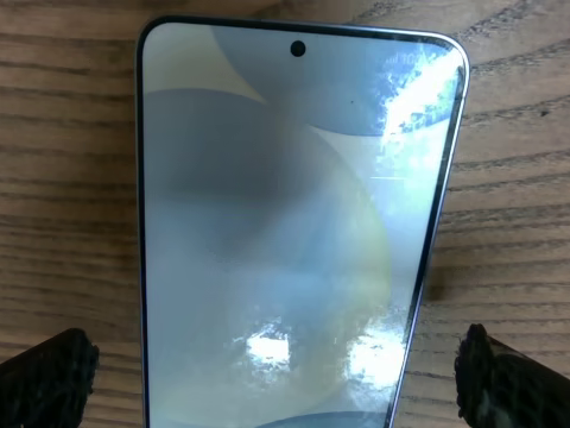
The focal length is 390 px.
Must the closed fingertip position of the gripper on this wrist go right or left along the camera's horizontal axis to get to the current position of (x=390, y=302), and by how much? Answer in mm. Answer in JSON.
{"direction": "right", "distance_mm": 29}

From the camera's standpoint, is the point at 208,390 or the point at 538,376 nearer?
the point at 538,376

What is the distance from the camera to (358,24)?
9.1cm

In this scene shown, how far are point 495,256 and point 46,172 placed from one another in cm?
12.6

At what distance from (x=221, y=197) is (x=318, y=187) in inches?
0.95

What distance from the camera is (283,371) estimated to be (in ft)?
0.363

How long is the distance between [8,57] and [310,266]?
0.095 meters

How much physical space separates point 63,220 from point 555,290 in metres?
0.141

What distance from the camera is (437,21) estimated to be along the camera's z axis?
0.295 ft

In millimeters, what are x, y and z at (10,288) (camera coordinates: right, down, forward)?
(-86, 23, 119)

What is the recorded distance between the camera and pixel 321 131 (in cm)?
9.0

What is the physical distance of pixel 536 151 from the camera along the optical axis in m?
0.097

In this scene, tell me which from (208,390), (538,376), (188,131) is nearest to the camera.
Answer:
(538,376)

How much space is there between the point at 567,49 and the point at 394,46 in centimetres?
4.2

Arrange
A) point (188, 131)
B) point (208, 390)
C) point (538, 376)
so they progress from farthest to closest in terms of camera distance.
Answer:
point (208, 390), point (188, 131), point (538, 376)

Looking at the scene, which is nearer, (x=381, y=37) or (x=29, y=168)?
(x=381, y=37)

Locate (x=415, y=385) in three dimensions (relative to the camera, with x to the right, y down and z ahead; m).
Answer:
(0.040, 0.053, 0.119)

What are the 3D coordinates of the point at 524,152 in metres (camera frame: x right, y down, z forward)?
(0.060, -0.015, 0.097)

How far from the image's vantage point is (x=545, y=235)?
103mm

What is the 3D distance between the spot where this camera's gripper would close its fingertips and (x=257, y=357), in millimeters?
17

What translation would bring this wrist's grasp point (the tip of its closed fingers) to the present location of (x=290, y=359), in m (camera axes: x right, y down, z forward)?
(0.003, 0.007, 0.014)

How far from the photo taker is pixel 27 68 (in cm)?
9.9

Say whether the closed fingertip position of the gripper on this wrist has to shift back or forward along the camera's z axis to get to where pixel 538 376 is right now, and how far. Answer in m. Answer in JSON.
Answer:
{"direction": "back", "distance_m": 0.023}

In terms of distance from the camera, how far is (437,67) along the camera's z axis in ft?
0.275

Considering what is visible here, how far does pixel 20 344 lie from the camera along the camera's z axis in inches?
4.91

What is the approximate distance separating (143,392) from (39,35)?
105 millimetres

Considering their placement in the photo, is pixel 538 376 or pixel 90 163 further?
pixel 90 163
